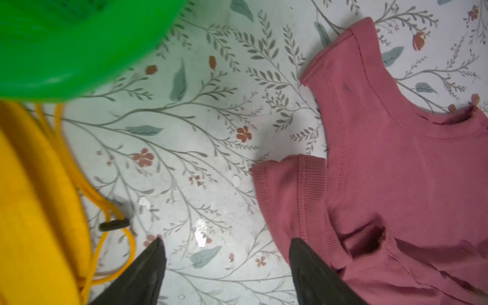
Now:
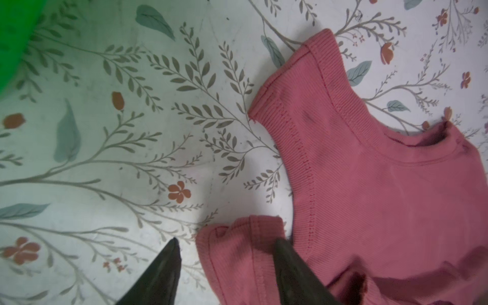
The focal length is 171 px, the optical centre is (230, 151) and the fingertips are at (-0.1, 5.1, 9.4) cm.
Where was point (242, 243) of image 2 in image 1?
[290, 171]
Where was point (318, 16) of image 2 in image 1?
[360, 8]
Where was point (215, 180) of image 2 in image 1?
[270, 129]
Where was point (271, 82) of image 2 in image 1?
[320, 56]
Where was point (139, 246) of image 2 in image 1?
[213, 169]
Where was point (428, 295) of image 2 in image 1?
[444, 262]
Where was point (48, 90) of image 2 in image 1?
[172, 51]
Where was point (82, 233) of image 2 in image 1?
[179, 152]
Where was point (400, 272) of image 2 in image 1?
[417, 239]
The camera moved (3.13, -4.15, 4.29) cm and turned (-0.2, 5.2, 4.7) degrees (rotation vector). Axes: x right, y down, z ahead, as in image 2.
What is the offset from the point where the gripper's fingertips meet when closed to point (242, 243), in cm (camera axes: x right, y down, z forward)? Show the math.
Same point in image 1: (290, 171)
Lens distortion: small
Without the rotation = (290, 171) rotated by (0.2, -5.2, -4.7) degrees = (274, 166)
Parallax in y = 166 - 243 = -77 px
Pixels from centre = 166 - 151 = 15 px
Depth = (focal length × move down - pixels from centre × move ahead) / parallax = (171 × (-4.15) - 15 × 4.29) / (-77) = (-709.65 - 64.35) / (-77) = -774 / (-77) = 10.1 cm
Right of the camera ≈ 0.7 cm
Down from the camera ≈ 5.1 cm
From the fingertips = (right, down, depth) - fingertips = (0.7, 5.1, 10.1) - (-0.1, 5.1, 9.4) = (0.8, 0.0, 0.7) cm
Would the fingertips close on that exact spot? maybe
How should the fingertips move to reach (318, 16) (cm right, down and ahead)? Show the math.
Same point in image 1: (360, 8)
Lens distortion: small, but non-square pixels can throw off triangulation
Depth ≈ 12.4 cm
Right of the camera ≈ 6.4 cm
Down from the camera ≈ -9.1 cm
From the fingertips = (right, down, depth) - fingertips = (6.4, -9.1, 12.4) - (-0.1, 5.1, 9.4) = (6.5, -14.2, 3.0) cm
Would the fingertips close on that exact spot? no
